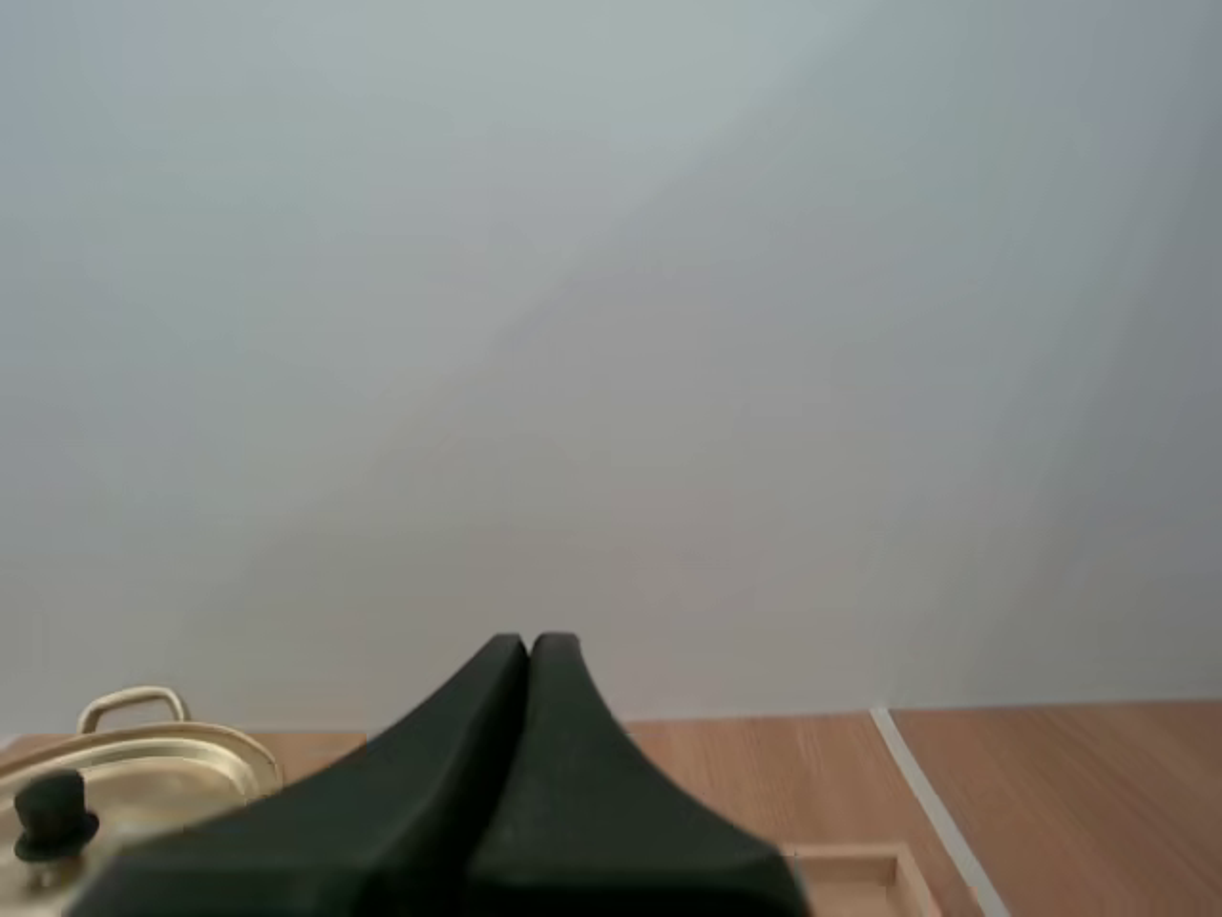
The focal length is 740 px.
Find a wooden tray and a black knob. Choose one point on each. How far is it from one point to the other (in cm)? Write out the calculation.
Wooden tray: pixel (867, 879), depth ≈ 34.5 cm
Black knob: pixel (52, 812), depth ≈ 29.4 cm
Difference in the image plane ≈ 34.9 cm
Depth difference = 34.5 - 29.4 = 5.1 cm
Distance = √(difference in the image plane² + depth difference²) = √(34.9² + 5.1²) = 35.3 cm
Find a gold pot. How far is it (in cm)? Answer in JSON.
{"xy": [159, 778], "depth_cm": 35.2}
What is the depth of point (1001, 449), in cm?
45.9
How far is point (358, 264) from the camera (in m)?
0.439
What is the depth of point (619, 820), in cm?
6.0
